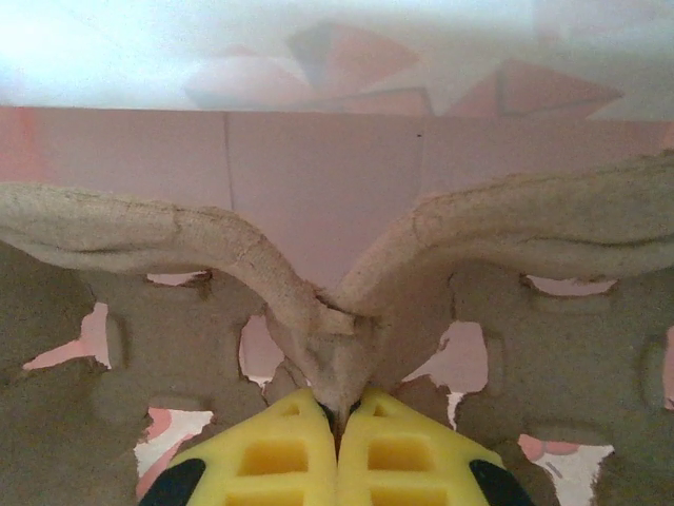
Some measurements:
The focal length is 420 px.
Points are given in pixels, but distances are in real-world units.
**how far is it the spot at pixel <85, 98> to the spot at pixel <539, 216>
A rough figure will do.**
~146 mm

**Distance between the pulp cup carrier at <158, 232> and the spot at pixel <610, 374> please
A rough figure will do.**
~113 mm

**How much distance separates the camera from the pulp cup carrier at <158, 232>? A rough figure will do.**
~74 mm

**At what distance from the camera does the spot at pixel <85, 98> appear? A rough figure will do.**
~139 mm

